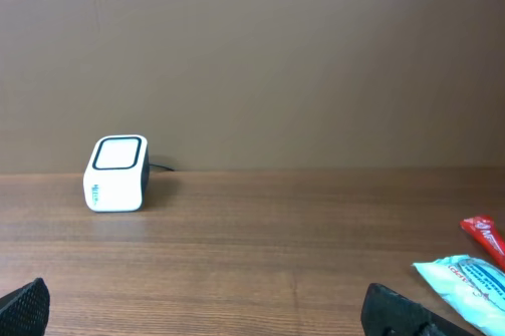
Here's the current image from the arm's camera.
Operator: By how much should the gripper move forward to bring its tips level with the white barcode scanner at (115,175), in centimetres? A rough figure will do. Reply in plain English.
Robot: Projected onto the approach axis, the distance from the fingertips to the white barcode scanner at (115,175) comes to 38 cm.
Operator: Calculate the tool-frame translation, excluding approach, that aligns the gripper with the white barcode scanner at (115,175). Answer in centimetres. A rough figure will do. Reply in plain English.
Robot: Aligning the claw with the white barcode scanner at (115,175) in the gripper frame takes 14 cm to the left and 13 cm down.
